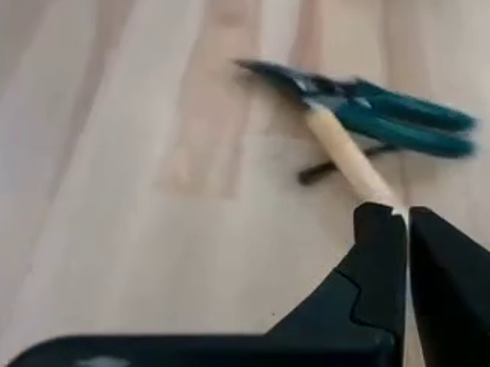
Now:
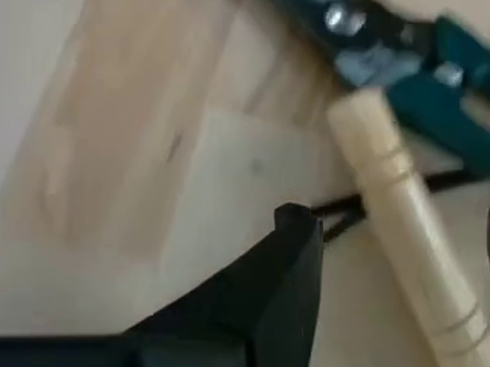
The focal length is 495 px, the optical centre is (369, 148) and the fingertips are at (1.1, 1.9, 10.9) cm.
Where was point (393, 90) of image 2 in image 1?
[337, 112]
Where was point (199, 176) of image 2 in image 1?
[248, 163]
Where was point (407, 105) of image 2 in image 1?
[345, 116]
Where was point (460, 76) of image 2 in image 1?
[368, 103]
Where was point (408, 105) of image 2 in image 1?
[346, 119]
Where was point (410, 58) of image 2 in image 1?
[342, 98]
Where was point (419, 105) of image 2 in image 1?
[352, 118]
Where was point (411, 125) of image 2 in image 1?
[350, 128]
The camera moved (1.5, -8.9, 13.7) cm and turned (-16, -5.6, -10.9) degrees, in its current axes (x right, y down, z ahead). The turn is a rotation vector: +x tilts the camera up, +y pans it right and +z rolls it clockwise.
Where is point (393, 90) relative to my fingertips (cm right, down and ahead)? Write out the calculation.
In image 1: (337, 112)
Lens distortion: small
Corrected for the turn = (337, 112) rotated by (16, 5.6, 10.9) degrees = (407, -34)
Disparity in y = -34 - 90 = -124 px
Pixels from centre = -34 - 148 = -182 px
Depth = (focal length * move down - pixels from centre * move ahead) / disparity = (495 * (-8.9) - (-182) * 13.7) / (-124) = (-4405.5 - (-2493.4)) / (-124) = -1912.1 / (-124) = 15.4 cm
Right of the camera = (x - centre x) * depth / focal length = (393 - 369) * 15.4 / 495 = 0.7 cm
Down from the camera = (y - centre y) * depth / focal length = (90 - 148) * 15.4 / 495 = -1.8 cm
Offset = (right, down, depth) - fingertips = (0.7, -1.8, 15.4) - (1.1, 1.9, 10.9) = (-0.4, -3.7, 4.5) cm
Between the fingers? no
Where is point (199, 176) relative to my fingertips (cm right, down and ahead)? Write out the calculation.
In image 1: (248, 163)
Lens distortion: small
Corrected for the turn = (248, 163) rotated by (16, 5.6, 10.9) degrees = (307, 5)
Disparity in y = 5 - 176 = -171 px
Pixels from centre = 5 - 148 = -143 px
Depth = (focal length * move down - pixels from centre * move ahead) / disparity = (495 * (-8.9) - (-143) * 13.7) / (-171) = (-4405.5 - (-1959.1)) / (-171) = -2446.4 / (-171) = 14.3 cm
Right of the camera = (x - centre x) * depth / focal length = (199 - 369) * 14.3 / 495 = -4.9 cm
Down from the camera = (y - centre y) * depth / focal length = (176 - 148) * 14.3 / 495 = 0.8 cm
Offset = (right, down, depth) - fingertips = (-4.9, 0.8, 14.3) - (1.1, 1.9, 10.9) = (-6.0, -1.1, 3.4) cm
Between the fingers? no
